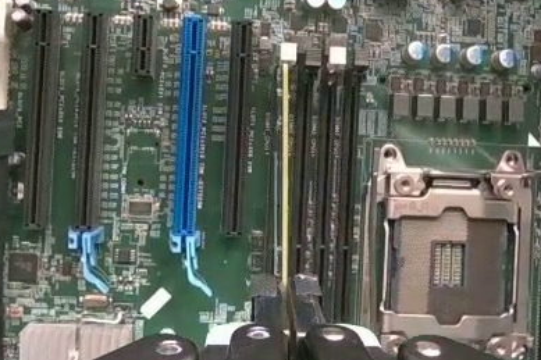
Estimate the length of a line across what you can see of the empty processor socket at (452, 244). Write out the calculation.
True span ≈ 7.4 cm
Endpoints: (367, 243), (530, 245)
Apparent span = √((530 - 367)² + (245 - 243)²) = 163 px
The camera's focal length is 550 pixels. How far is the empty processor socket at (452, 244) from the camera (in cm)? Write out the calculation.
Distance from the camera = focal length · true span / apparent span = 550 · 7.4 / 163 = 25.0 cm
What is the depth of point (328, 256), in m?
0.235
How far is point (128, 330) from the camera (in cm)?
22.8
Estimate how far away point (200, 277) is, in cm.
23.4
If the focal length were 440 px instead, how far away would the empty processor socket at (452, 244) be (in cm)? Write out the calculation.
Distance from the camera = focal length · true span / apparent span = 440 · 7.4 / 163 = 20.0 cm
